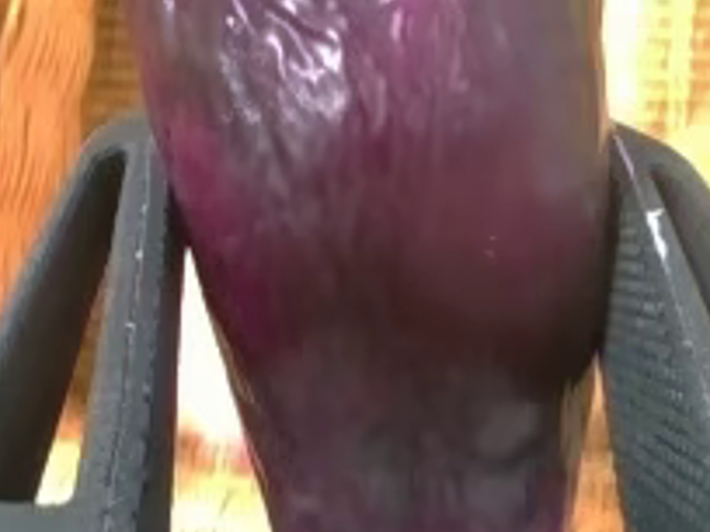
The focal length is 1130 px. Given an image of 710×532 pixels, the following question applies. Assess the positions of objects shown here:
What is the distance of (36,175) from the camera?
0.853ft

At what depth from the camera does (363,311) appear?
108 mm

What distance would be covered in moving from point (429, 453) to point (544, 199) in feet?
0.101

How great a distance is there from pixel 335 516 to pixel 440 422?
18mm

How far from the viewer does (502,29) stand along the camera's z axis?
0.316 feet

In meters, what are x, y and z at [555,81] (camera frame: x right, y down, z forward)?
(0.018, -0.017, 0.102)

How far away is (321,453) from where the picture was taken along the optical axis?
12.2 cm

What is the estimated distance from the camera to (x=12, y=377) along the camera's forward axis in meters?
0.094

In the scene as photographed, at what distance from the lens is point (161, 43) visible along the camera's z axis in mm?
100

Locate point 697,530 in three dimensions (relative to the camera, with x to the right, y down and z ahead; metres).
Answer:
(0.028, 0.021, 0.094)

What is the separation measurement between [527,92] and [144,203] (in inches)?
1.51

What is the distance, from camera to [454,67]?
0.314ft

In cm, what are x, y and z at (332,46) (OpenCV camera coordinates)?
(-0.2, -1.8, 9.4)

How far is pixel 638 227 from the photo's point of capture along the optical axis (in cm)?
11.3

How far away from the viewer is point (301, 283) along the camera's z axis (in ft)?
0.351

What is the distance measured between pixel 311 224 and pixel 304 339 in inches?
0.54
